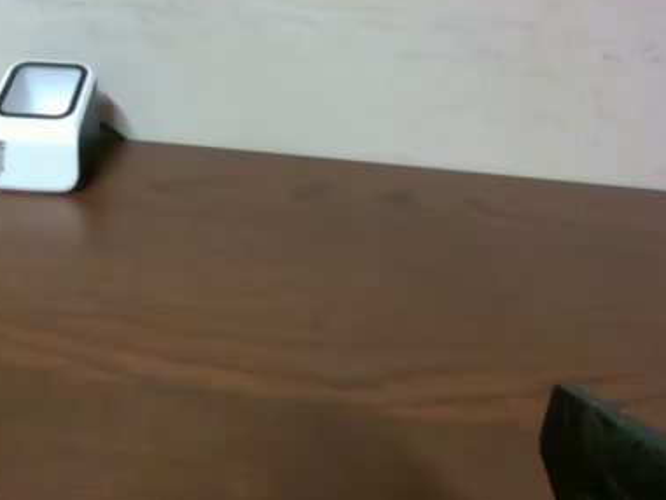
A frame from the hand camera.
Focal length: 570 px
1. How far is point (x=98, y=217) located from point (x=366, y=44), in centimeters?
Straight line: 29.0 cm.
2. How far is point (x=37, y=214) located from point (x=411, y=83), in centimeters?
Straight line: 36.0 cm.
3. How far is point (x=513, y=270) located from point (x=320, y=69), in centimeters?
Straight line: 25.3 cm.
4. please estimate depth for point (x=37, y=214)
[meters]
Estimated at 0.435 m.
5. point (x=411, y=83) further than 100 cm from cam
No.
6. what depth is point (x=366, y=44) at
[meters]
I'd estimate 0.531 m.
